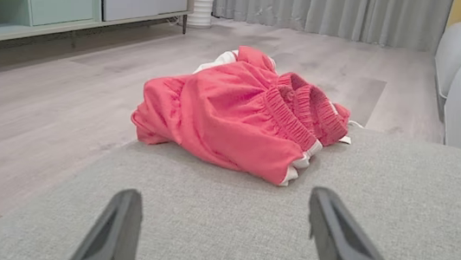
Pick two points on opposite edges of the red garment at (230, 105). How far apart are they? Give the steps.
Real size ≈ 20.7 cm
Opposite edges: (151, 80), (339, 140)
Size in pixels = √((339 − 151)² + (140 − 80)²) = 197 px
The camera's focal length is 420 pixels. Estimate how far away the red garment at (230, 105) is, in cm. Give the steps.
Depth = focal length × real size ÷ size in pixels = 420 × 20.7 ÷ 197 = 44.1 cm
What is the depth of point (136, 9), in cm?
250.6
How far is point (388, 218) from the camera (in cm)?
32.0
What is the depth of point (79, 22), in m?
2.142
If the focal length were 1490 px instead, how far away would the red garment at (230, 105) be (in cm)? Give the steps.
Depth = focal length × real size ÷ size in pixels = 1490 × 20.7 ÷ 197 = 156.6 cm
